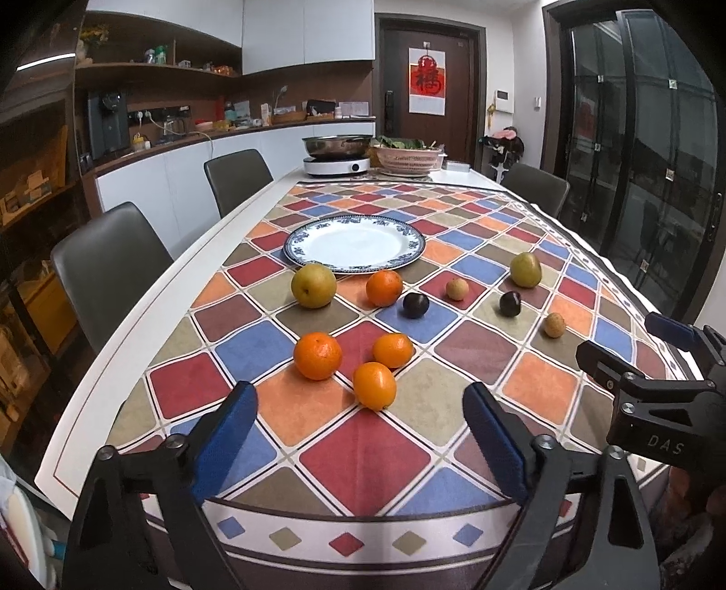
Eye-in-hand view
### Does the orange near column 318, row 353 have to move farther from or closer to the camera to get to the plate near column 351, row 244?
Farther

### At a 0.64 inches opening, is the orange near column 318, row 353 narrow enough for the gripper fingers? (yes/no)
No

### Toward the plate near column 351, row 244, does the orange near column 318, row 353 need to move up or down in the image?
Up

